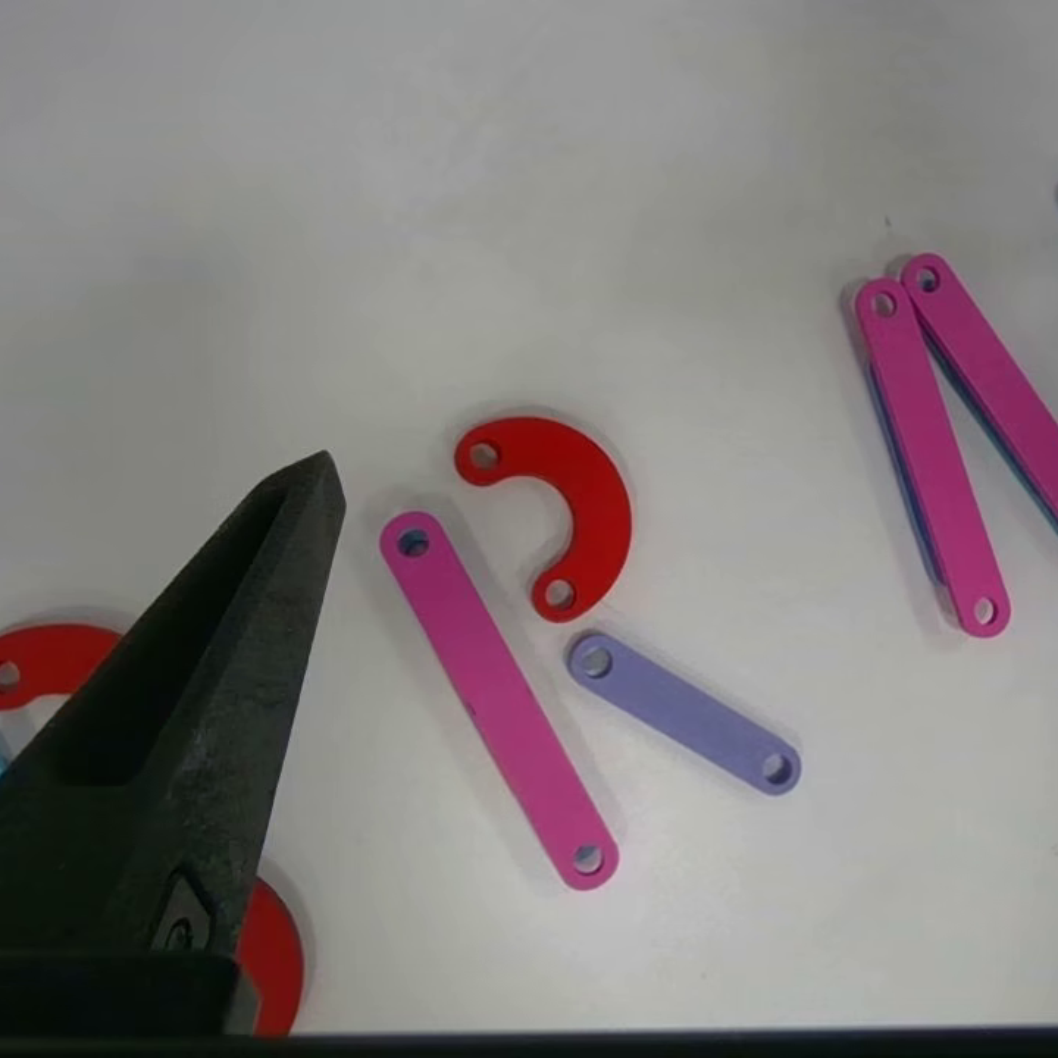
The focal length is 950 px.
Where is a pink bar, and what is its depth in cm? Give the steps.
Location: (413, 545)
Opposite edges: (398, 516), (598, 883)
Span in the image = sqrt((598 - 398)^2 + (883 - 516)^2) = 418 px
True span ≈ 13.0 cm
Distance = focal length * true span / span in the image = 950 * 13.0 / 418 = 29.5 cm
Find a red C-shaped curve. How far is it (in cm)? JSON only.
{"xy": [525, 445], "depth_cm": 30.5}
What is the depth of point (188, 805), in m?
0.079
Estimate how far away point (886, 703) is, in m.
0.331
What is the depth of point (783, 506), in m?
0.328
